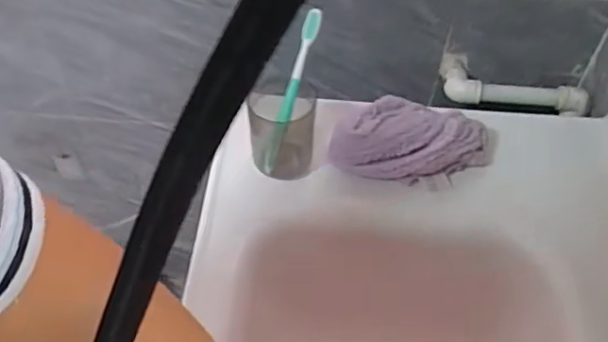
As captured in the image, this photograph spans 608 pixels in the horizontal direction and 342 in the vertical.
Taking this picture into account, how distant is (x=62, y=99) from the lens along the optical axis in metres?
1.063

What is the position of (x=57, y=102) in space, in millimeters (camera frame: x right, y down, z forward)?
(-466, -129, 1070)

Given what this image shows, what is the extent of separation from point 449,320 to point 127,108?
2.343 feet

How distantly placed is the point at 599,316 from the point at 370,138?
30.0cm

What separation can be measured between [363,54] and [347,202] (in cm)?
34.8

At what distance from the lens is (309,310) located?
26.09 inches

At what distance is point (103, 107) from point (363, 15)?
1.712 ft

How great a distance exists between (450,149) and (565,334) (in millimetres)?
226

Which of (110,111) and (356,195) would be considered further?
(110,111)

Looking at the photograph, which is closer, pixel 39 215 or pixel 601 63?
pixel 39 215

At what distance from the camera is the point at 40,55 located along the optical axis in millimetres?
1006

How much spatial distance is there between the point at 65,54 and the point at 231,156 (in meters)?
0.518

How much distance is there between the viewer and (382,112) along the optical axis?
0.648 meters

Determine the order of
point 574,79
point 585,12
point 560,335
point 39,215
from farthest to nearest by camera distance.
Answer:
1. point 574,79
2. point 585,12
3. point 560,335
4. point 39,215

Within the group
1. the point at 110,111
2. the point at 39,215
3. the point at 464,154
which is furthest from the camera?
the point at 110,111

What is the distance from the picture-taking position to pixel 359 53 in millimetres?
926

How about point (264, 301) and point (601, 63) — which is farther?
point (601, 63)

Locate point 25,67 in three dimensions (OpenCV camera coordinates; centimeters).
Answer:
(-50.0, -18.6, 102.0)

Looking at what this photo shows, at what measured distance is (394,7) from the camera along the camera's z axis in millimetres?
858

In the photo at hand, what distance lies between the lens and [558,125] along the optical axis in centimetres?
74.0

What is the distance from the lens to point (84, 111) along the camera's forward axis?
3.552 ft

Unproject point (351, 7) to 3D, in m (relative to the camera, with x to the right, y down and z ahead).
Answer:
(0.072, -0.247, 0.857)

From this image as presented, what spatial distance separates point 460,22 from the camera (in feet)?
2.799
